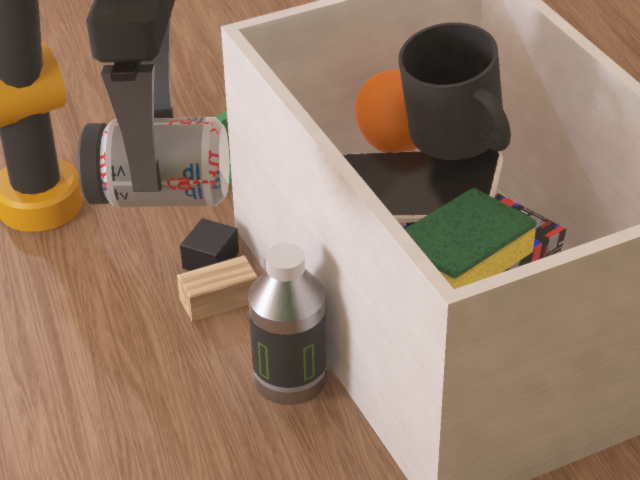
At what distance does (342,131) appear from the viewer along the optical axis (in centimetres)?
128.1

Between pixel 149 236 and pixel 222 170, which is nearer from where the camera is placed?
pixel 222 170

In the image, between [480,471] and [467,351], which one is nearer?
[467,351]

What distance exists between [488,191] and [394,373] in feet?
0.64

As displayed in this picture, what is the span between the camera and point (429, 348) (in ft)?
3.13

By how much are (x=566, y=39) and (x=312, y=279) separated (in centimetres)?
29.4

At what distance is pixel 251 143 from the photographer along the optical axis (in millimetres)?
1184

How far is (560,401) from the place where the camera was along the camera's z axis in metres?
1.03

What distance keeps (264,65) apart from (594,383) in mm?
360

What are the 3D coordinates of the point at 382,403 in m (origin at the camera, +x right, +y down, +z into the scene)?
(0.048, 0.126, 1.077)

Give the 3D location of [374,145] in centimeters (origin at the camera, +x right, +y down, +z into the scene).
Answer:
(4.7, -8.2, 121.4)

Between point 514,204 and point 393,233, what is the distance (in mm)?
235

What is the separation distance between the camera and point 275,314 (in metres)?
1.07

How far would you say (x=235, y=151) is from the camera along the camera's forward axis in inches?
48.57

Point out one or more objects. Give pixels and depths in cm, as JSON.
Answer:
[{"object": "jar", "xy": [178, 157], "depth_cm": 92.5}, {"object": "sponge", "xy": [474, 237], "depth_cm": 105.7}]

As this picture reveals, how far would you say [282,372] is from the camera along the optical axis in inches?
43.76

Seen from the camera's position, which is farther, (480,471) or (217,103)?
(217,103)

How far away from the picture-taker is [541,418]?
103.0cm
